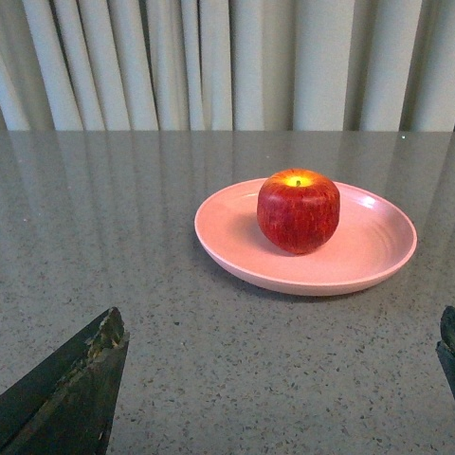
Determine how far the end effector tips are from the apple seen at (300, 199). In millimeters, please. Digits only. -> 205
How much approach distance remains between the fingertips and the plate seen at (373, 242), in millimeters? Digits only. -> 221
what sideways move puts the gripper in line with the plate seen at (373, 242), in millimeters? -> right: 113
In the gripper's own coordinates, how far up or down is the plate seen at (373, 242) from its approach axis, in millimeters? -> down: 113
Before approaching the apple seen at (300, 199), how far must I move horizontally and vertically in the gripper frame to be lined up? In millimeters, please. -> right: 37, down: 57
